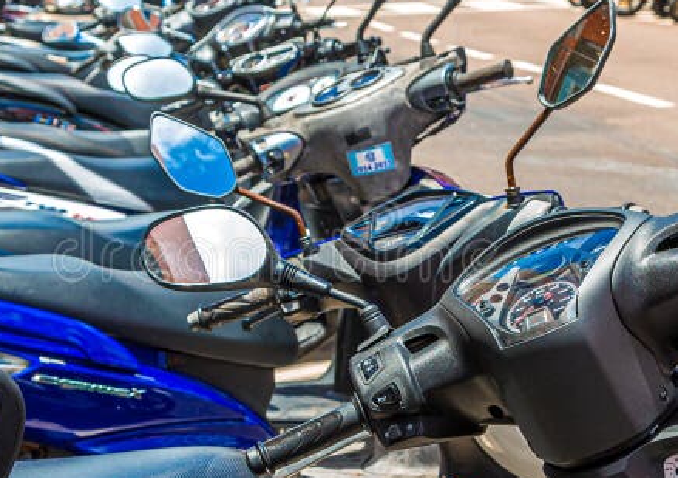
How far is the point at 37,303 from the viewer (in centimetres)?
375

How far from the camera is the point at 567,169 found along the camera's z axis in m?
9.86

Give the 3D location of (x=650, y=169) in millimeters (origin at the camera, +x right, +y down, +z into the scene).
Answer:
(1893, -422, 9842)

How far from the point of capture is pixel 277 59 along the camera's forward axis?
231 inches

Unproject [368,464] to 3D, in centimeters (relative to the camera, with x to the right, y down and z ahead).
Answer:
(7, 54, 388)

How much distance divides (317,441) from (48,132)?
4364 mm

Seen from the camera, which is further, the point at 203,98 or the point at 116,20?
the point at 116,20

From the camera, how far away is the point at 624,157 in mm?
10316

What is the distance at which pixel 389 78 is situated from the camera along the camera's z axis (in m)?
4.10

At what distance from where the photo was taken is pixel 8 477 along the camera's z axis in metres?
2.70

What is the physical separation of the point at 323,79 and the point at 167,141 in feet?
4.98

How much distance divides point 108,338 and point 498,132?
8.18 metres

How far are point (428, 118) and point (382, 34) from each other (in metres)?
14.8

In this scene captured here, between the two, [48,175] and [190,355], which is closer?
[190,355]

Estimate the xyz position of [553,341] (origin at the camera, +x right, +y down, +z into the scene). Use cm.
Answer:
(24, 11, 178)

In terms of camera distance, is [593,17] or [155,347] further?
[155,347]

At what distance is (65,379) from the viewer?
3665 millimetres

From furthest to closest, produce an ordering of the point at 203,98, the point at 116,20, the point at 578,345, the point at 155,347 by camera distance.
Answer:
the point at 116,20
the point at 203,98
the point at 155,347
the point at 578,345

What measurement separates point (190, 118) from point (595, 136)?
17.7ft

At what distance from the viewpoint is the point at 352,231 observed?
2.89m

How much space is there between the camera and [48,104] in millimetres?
7549

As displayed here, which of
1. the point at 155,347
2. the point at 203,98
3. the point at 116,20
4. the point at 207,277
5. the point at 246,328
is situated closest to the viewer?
the point at 207,277

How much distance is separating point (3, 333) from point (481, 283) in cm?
200
